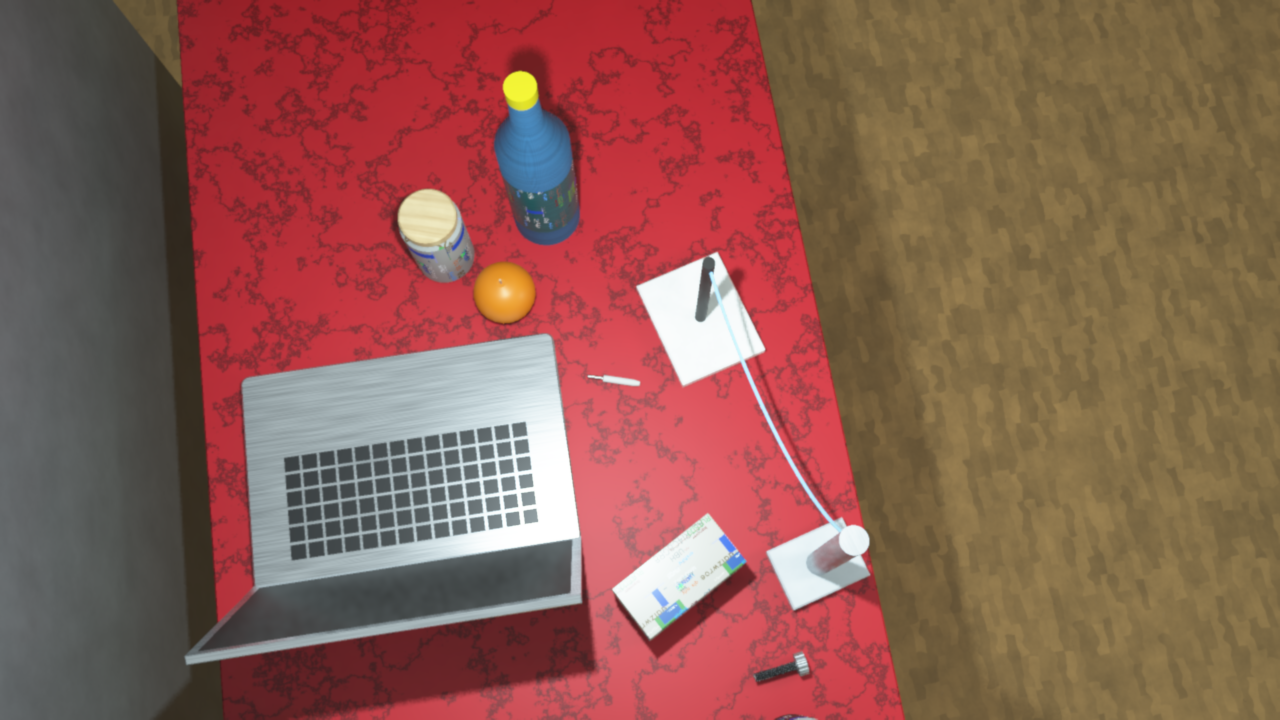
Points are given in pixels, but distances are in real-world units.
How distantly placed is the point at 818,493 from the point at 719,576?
0.163m

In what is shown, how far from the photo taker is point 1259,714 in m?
2.015

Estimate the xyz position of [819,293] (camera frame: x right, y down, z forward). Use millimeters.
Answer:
(345, -128, 2220)

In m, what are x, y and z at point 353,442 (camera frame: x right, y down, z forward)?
(-0.310, 0.089, 1.251)

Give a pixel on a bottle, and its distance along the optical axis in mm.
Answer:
[536,165], 1131 mm

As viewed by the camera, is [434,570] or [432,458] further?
[432,458]

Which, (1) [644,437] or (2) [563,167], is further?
(1) [644,437]

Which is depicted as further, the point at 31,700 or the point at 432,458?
the point at 432,458

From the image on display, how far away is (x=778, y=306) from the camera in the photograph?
1.302 metres

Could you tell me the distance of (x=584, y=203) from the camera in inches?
52.59

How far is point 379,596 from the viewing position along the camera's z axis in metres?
1.101

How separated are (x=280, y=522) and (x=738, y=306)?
547mm

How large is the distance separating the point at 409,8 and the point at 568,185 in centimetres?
37.5

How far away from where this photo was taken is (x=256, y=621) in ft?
3.531

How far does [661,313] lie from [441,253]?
25.0cm

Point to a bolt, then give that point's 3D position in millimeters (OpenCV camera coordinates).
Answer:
(785, 668), at (149, 316, 1185)

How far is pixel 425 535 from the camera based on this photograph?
1224 mm

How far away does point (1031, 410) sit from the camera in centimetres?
215.8

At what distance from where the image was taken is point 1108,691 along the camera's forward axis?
6.646ft
